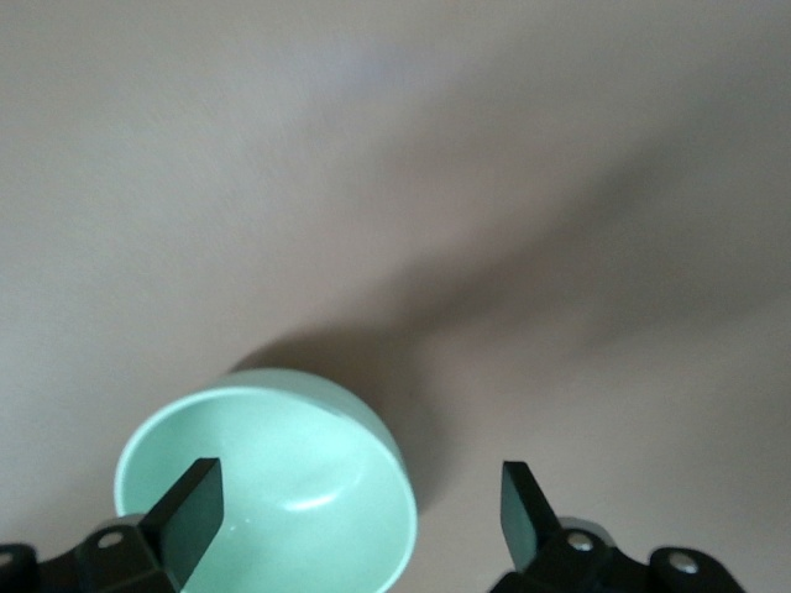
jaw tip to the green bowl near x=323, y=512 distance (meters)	0.111
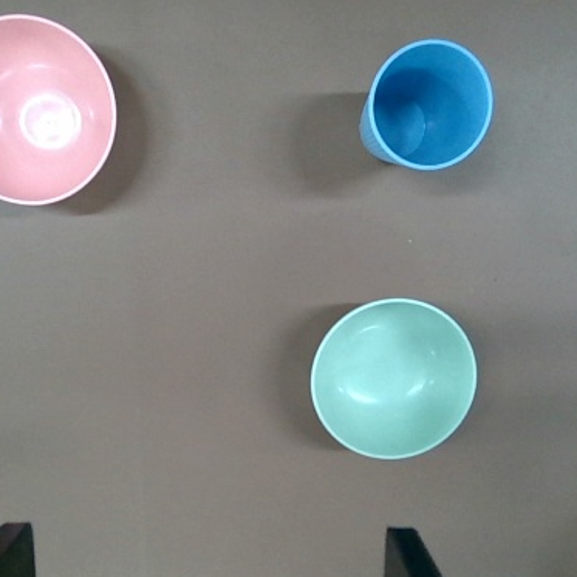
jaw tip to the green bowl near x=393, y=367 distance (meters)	0.398
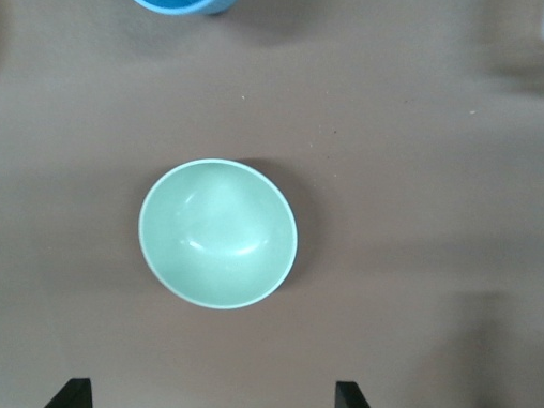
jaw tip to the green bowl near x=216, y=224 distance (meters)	0.249
